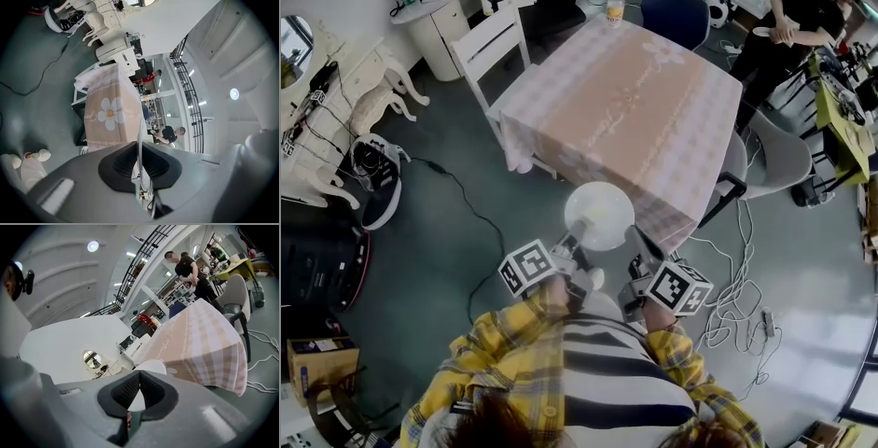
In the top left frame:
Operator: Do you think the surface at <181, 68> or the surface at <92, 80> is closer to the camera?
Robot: surface at <92, 80>
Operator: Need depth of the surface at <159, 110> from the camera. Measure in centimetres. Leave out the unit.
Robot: 359
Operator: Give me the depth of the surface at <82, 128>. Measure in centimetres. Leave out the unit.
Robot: 66
